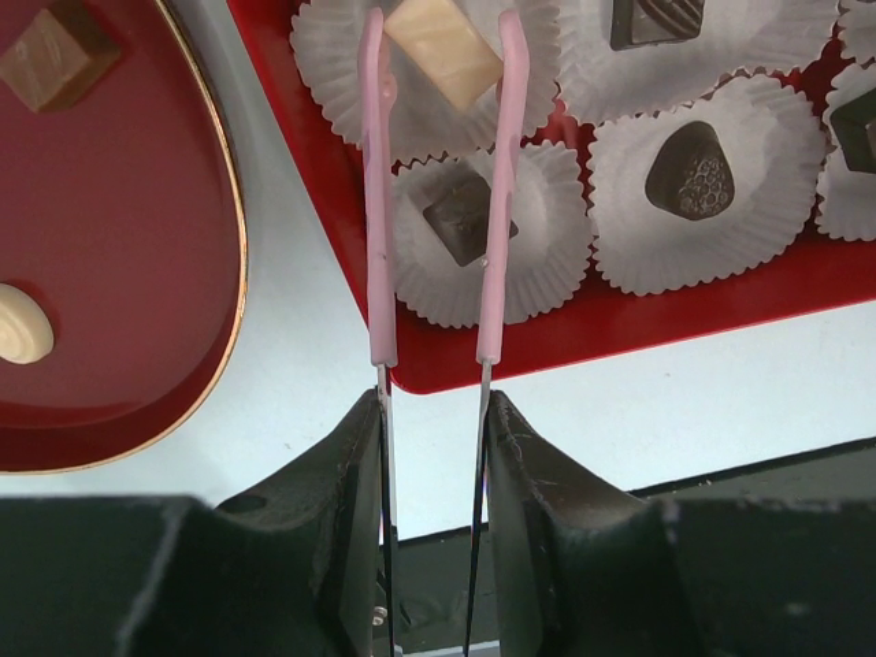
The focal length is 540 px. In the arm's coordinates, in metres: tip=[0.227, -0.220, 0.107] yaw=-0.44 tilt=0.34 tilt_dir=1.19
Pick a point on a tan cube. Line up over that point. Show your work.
Tan cube: pixel (435, 34)
Spot straight below the gripper: (442, 281)
Offset right in the image ≈ 0.000 m
Offset up in the image ≈ 0.087 m
Image right, in the arm's axes = (cos(yaw), sin(yaw)) = (cos(-0.44), sin(-0.44)) = (0.905, -0.426)
Image up, in the arm's axes = (-sin(yaw), cos(yaw)) = (0.426, 0.905)
Move = offset right × image right + offset up × image up = 0.000 × (0.905, -0.426) + 0.087 × (0.426, 0.905) = (0.037, 0.079) m
New position = tip + move = (0.227, -0.220) + (0.037, 0.079) = (0.264, -0.141) m
Length of the move = √(0.037² + 0.079²) = 0.087 m
Lined up already (within 0.02 m)? 0.087 ≥ 0.02, so no
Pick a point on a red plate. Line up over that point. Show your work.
Red plate: pixel (123, 238)
Spot straight below the gripper: (442, 281)
Offset right in the image ≈ -0.137 m
Offset up in the image ≈ 0.012 m
Image right, in the arm's axes = (cos(yaw), sin(yaw)) = (cos(-0.44), sin(-0.44)) = (0.905, -0.426)
Image up, in the arm's axes = (-sin(yaw), cos(yaw)) = (0.426, 0.905)
Move = offset right × image right + offset up × image up = -0.137 × (0.905, -0.426) + 0.012 × (0.426, 0.905) = (-0.119, 0.069) m
New position = tip + move = (0.227, -0.220) + (-0.119, 0.069) = (0.108, -0.151) m
Length of the move = √((-0.119)² + 0.069²) = 0.138 m
Lined up already (within 0.02 m)? 0.138 ≥ 0.02, so no
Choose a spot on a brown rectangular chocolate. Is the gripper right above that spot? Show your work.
Brown rectangular chocolate: pixel (62, 54)
Spot straight below the gripper: (442, 281)
Offset right in the image ≈ -0.125 m
Offset up in the image ≈ 0.083 m
Image right, in the arm's axes = (cos(yaw), sin(yaw)) = (cos(-0.44), sin(-0.44)) = (0.905, -0.426)
Image up, in the arm's axes = (-sin(yaw), cos(yaw)) = (0.426, 0.905)
Move = offset right × image right + offset up × image up = -0.125 × (0.905, -0.426) + 0.083 × (0.426, 0.905) = (-0.078, 0.128) m
New position = tip + move = (0.227, -0.220) + (-0.078, 0.128) = (0.149, -0.092) m
Length of the move = √((-0.078)² + 0.128²) = 0.150 m
Lined up (within 0.02 m)? 0.150 ≥ 0.02, so no
